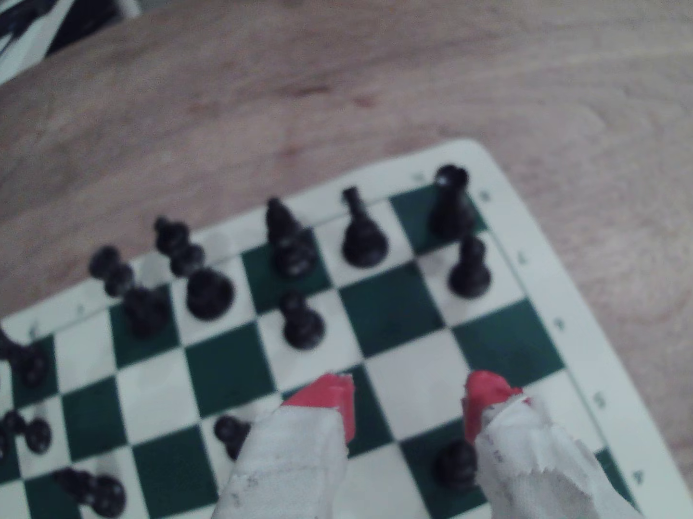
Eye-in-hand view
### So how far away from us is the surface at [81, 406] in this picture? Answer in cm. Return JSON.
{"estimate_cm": 24.8}

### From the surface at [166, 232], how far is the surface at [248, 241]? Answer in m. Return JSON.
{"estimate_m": 0.064}

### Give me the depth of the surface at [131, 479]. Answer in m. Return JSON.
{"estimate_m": 0.226}

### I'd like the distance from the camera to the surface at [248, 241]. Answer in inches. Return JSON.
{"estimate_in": 11.3}

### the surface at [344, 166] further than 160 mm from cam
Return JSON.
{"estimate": true}

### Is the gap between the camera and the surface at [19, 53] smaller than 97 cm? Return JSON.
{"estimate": true}

